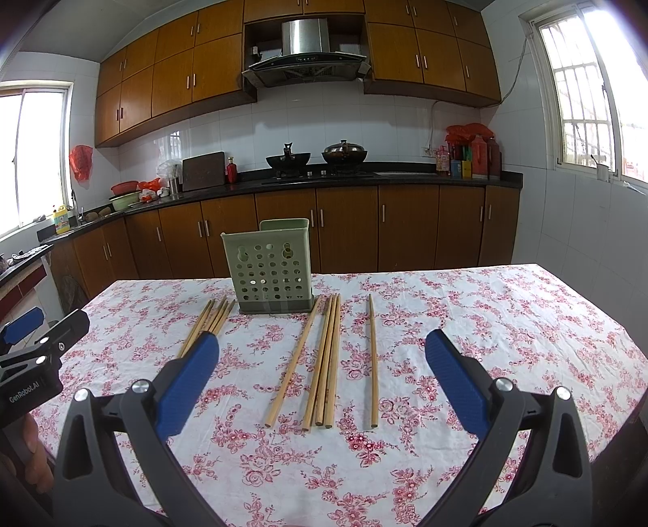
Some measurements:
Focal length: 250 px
1. Is it point (x=224, y=255) or point (x=468, y=420) that's closer to the camera?
Point (x=468, y=420)
2. Determine whether point (x=273, y=172) or point (x=415, y=302) is closer to the camera.
Point (x=415, y=302)
3. Estimate the camera's range to point (x=384, y=368). Answer in inches. Roughly is fine. Say it as you would aloud.
Eleven inches
4. Give me the depth of point (x=260, y=63). Answer in inches. Roughly is fine. Say it as you would aloud.
Forty-seven inches
5. From this vantage point, how far off is point (x=519, y=307)? Answer in inches. Roughly is fine. Say it as you would aloud.
Fourteen inches
